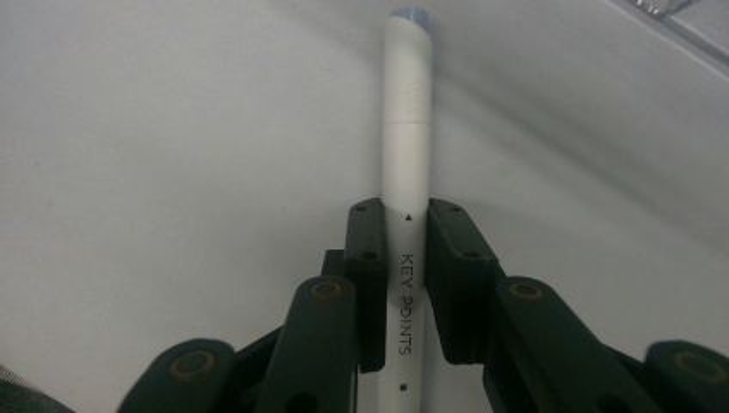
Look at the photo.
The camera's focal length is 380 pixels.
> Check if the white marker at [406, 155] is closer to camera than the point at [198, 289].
Yes.
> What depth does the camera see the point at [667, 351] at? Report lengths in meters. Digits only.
0.054
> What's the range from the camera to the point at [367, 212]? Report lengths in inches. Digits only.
3.4
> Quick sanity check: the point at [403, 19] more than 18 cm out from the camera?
No.
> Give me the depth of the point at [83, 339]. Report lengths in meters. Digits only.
0.121
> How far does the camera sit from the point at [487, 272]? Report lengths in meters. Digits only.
0.070
